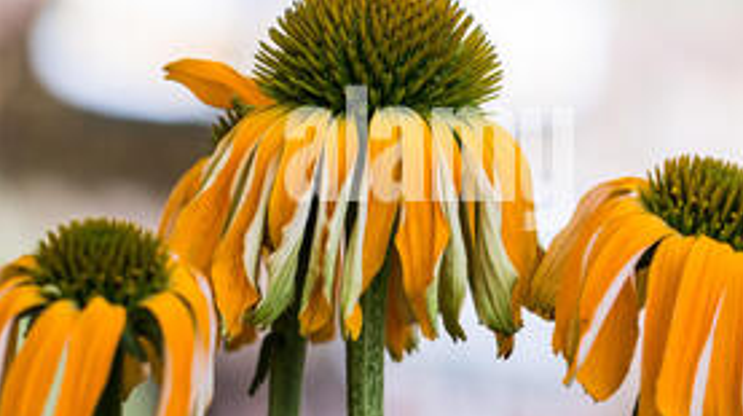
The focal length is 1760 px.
- How far is it from the point at x=197, y=309 over to the yellow coneflower at x=360, y=191? In millimetres, please. Roughly is fine. Leave out the unit.
= 37
- depth of the spiky seed head at x=379, y=46
In millimetres, please. Roughly is fine. Leave out the unit.
= 299
- Estimate the distance from the camera to the yellow coneflower at x=360, y=191. In millimetres, please. Roughly is fine. Leave out the unit.
= 286
- How far away does the drooping yellow petal at x=419, y=218 sit from the point where this was shot? In millimetres, please. Roughly is fine. Leave out the unit.
= 286
- The point at x=54, y=277: more than 500 millimeters from the lens or not?
= No
- The point at x=725, y=288 is how far from the camera? In millimetres, please. Roughly is fine. Leave out the unit.
= 279
